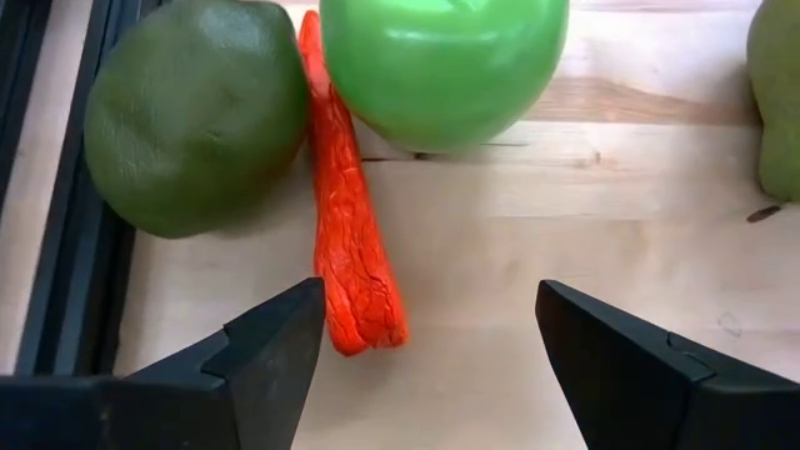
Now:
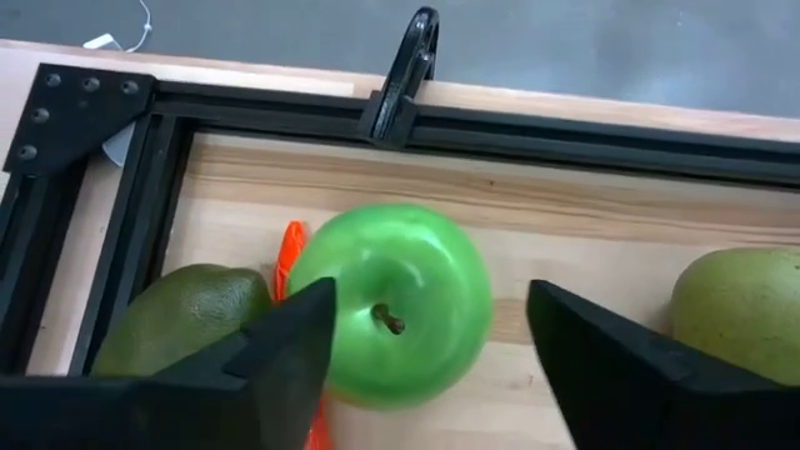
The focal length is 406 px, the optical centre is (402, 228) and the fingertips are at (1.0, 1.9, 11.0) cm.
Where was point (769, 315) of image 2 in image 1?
out of view
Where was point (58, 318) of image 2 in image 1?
[38, 141]
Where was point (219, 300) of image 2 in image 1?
[237, 31]
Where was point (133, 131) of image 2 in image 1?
out of view
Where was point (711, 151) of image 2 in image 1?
out of view
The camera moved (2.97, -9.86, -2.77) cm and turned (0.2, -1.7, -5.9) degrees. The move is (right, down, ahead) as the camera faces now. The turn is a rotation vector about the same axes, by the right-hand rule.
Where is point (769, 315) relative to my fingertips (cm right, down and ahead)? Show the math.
Match in image 1: out of view, so can't triangulate
Depth by eye ≈ 15.7 cm
Right of the camera ≈ 14.4 cm
Down from the camera ≈ 3.4 cm
Offset = (right, down, depth) - fingertips = (14.4, 3.4, 15.7) - (1.0, 1.9, 11.0) = (13.4, 1.5, 4.7) cm
Is that point where the fingertips would close? no
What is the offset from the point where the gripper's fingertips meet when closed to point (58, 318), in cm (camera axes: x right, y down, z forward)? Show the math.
Match in image 1: (38, 141)
Lens distortion: small
Without the rotation = (38, 141) rotated by (-0.2, 1.7, 5.9) degrees = (70, 109)
Parallax in y = 109 - 318 = -209 px
Pixels from centre = 109 - 228 = -119 px
Depth = (focal length · move down - pixels from centre · move ahead) / parallax = (406 · (-9.86) - (-119) · (-2.77)) / (-209) = (-4003.16 - 329.63) / (-209) = -4332.79 / (-209) = 20.7 cm
Right of the camera ≈ -17.8 cm
Down from the camera ≈ 4.7 cm
Offset = (right, down, depth) - fingertips = (-17.8, 4.7, 20.7) - (1.0, 1.9, 11.0) = (-18.8, 2.8, 9.7) cm
Is that point where the fingertips would close? no
